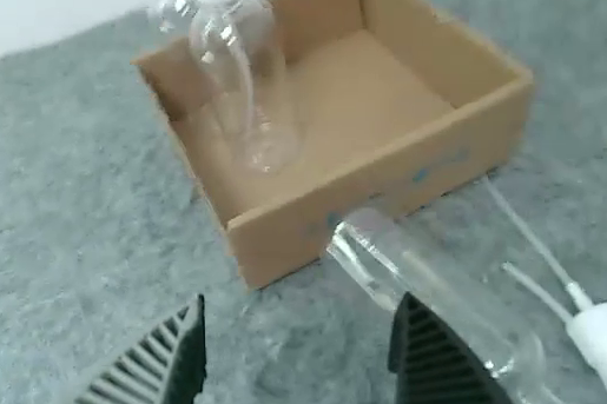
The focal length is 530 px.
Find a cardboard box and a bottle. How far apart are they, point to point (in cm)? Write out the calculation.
Cardboard box: pixel (411, 106), depth: about 32.0 cm
Bottle: pixel (233, 44), depth: about 25.1 cm
Offset in the image plane: about 10.5 cm
Depth offset = 32.0 - 25.1 = 6.9 cm
Distance = sqrt(offset in the image plane^2 + depth offset^2) = sqrt(10.5^2 + 6.9^2) = 12.6 cm
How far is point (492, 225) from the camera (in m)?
0.26
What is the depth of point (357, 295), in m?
0.25
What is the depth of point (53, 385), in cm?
26.1
